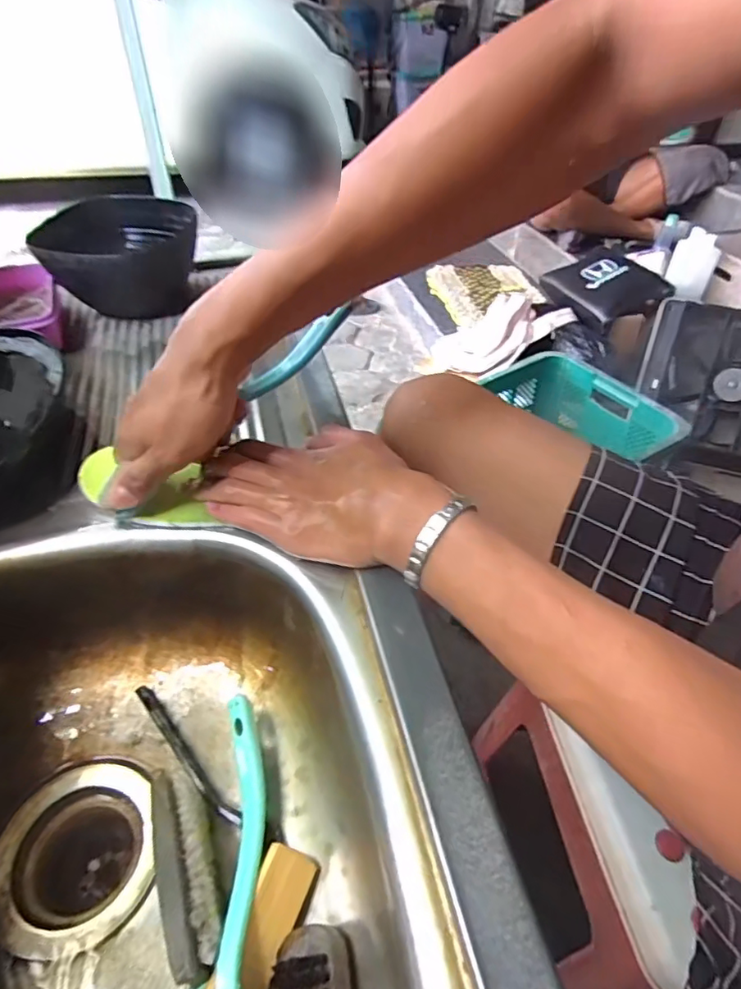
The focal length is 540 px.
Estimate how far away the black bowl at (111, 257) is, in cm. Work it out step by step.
Edges: (25, 242), (195, 242)
True size ≈ 19.4 cm
Size in the image = 195 − 25 = 170 px
Depth = focal length × true size ÷ size in the image = 540 × 19.4 ÷ 170 = 61.6 cm
